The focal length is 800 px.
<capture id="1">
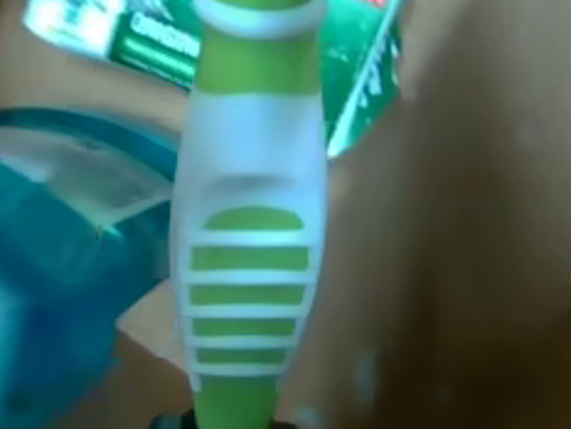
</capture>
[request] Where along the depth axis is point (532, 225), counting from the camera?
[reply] 21.7 cm
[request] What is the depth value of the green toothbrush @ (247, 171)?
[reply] 6.8 cm
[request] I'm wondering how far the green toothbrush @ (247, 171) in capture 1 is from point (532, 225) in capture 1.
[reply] 16.4 cm
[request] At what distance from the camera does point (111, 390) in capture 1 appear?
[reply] 20.8 cm
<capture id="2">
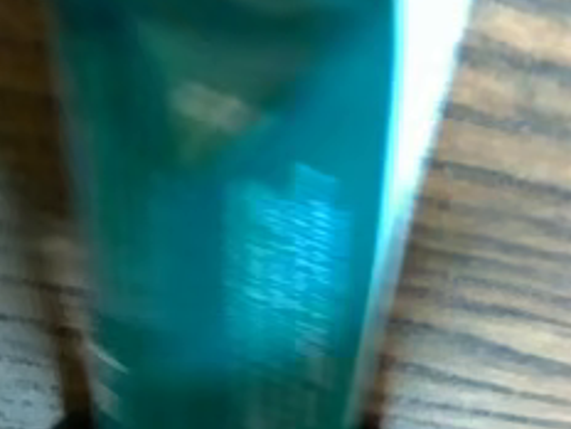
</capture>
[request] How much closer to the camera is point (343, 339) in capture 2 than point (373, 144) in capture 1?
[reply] 13.9 cm
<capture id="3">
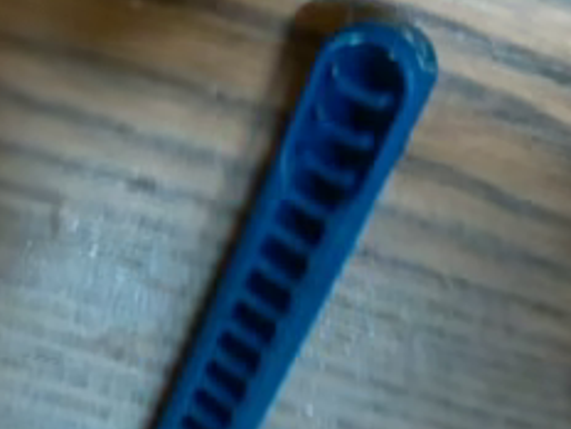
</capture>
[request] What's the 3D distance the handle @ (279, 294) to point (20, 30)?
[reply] 4.1 cm
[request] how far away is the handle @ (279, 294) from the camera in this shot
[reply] 9.3 cm
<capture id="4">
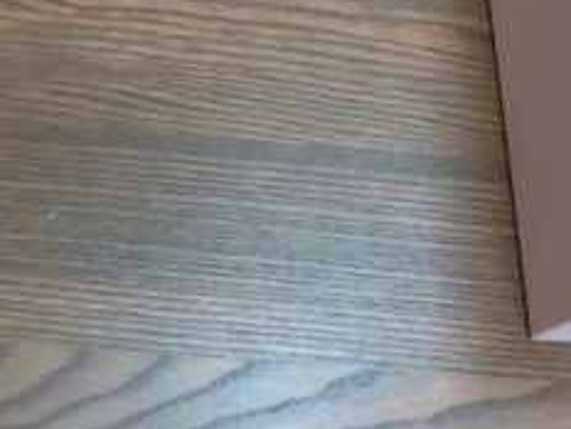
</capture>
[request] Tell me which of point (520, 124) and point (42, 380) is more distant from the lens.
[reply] Point (520, 124)
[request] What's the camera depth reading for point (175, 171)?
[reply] 32.4 cm
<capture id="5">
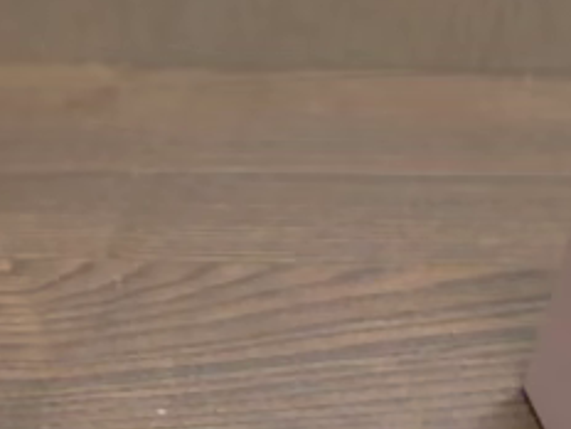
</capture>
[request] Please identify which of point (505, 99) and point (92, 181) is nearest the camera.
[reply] Point (92, 181)
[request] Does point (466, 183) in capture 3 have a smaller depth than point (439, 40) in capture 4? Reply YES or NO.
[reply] YES
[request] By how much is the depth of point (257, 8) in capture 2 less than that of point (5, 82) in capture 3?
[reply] 2.4 cm
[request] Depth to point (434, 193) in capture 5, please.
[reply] 47.3 cm
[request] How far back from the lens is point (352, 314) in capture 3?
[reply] 10.0 cm
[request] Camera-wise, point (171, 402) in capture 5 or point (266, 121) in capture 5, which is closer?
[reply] Point (171, 402) in capture 5
